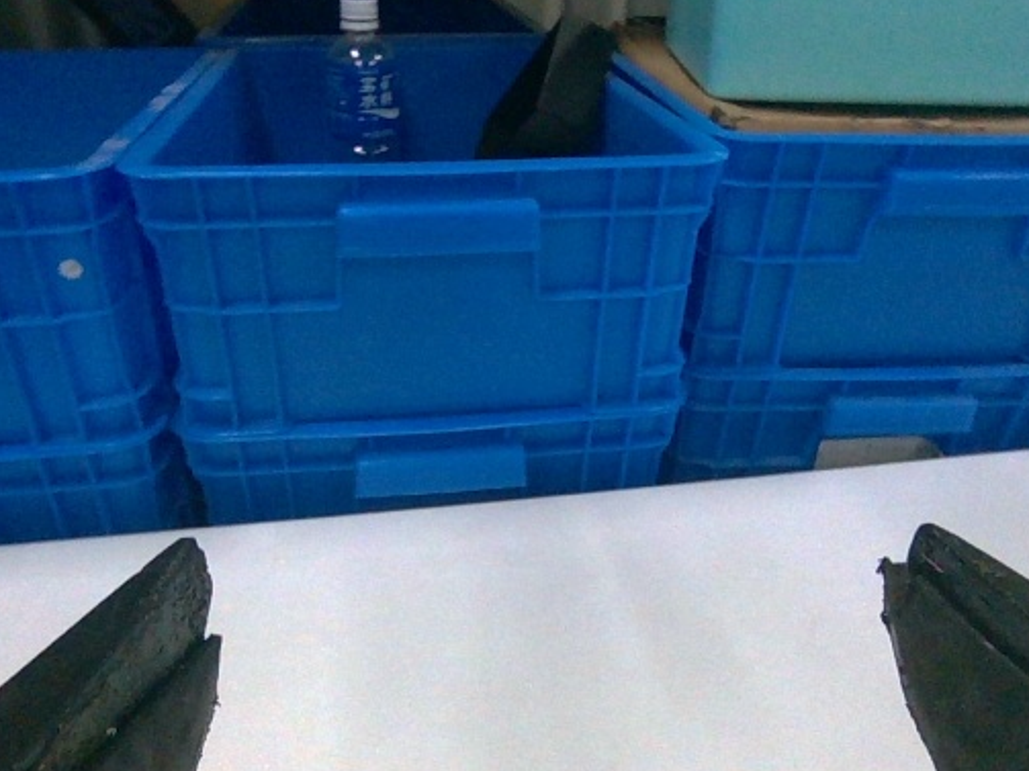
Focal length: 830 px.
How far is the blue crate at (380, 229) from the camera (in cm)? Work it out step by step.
Physical span ≈ 29.4 cm
Endpoints: (154, 247), (709, 204)
Span in pixels = sqrt((709 - 154)^2 + (247 - 204)^2) = 557 px
Distance = focal length * physical span / span in pixels = 830 * 29.4 / 557 = 43.8 cm
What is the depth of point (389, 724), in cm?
37.6
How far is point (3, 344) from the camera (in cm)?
42.7
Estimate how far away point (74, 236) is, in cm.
41.0
